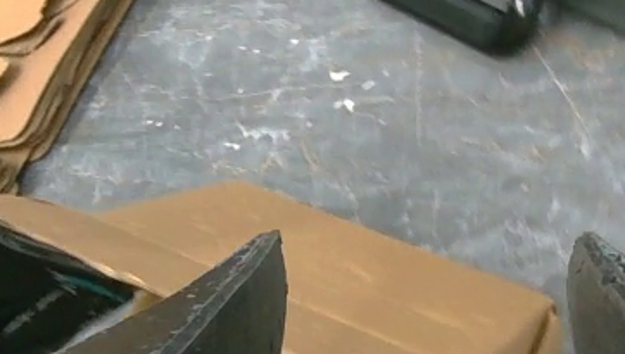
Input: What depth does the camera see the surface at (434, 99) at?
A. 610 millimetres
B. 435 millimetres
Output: B.
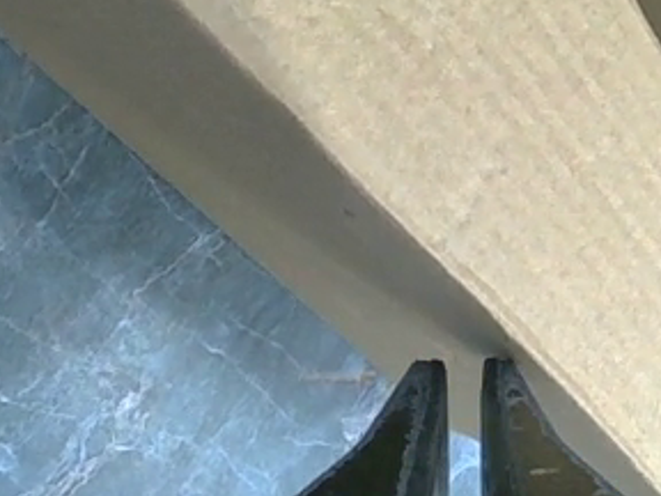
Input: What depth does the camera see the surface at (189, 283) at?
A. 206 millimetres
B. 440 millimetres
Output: A.
